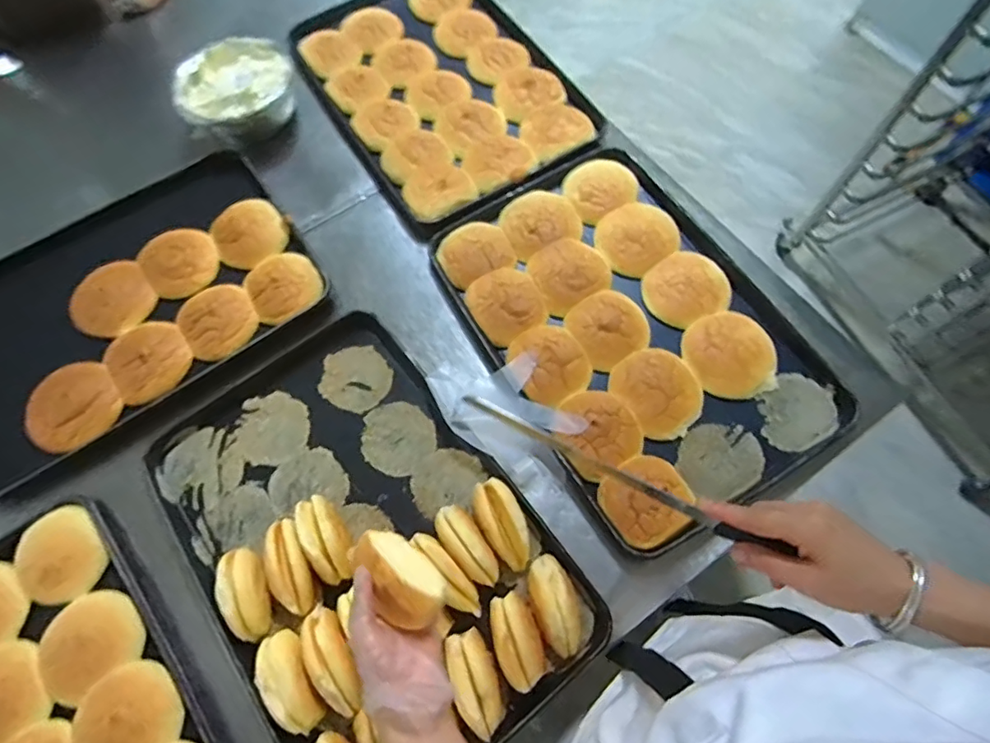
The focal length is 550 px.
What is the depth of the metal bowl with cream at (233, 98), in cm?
97.6
